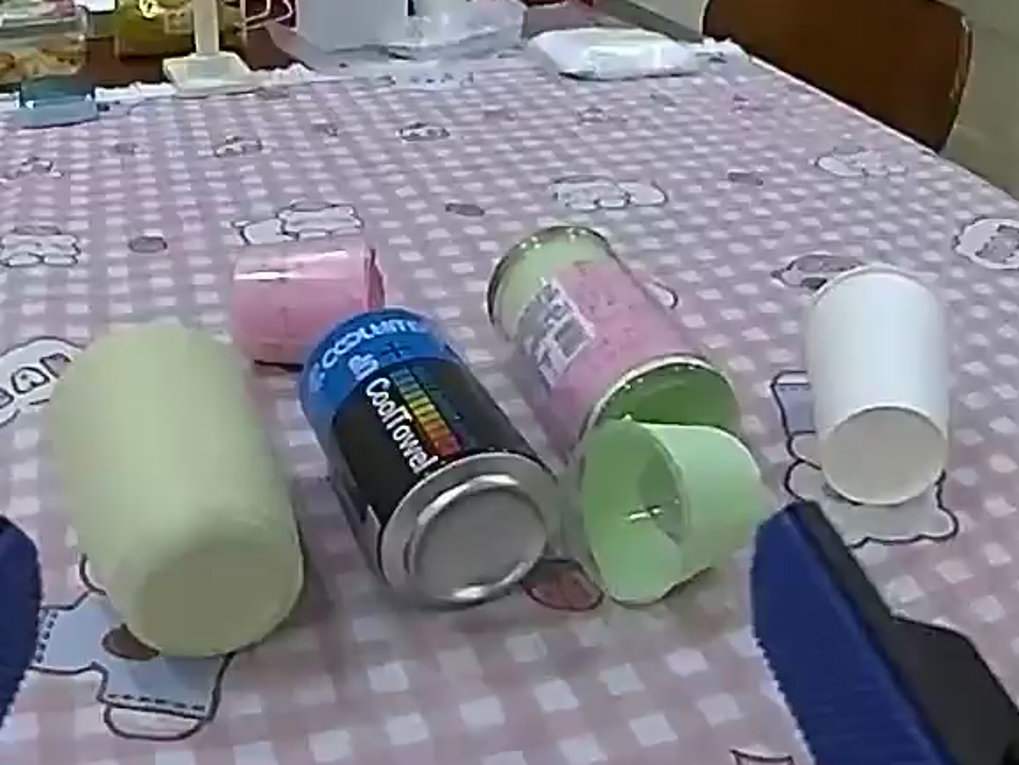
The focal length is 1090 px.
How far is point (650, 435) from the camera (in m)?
0.35
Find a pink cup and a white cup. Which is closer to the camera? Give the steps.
Pink cup: at (288, 294), depth ≈ 48.7 cm
White cup: at (876, 341), depth ≈ 41.0 cm
Compare the depths: 41.0 < 48.7
Closer: white cup
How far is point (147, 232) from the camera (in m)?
0.66
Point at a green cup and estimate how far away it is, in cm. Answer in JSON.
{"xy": [670, 502], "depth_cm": 34.2}
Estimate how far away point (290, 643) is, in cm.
34.4
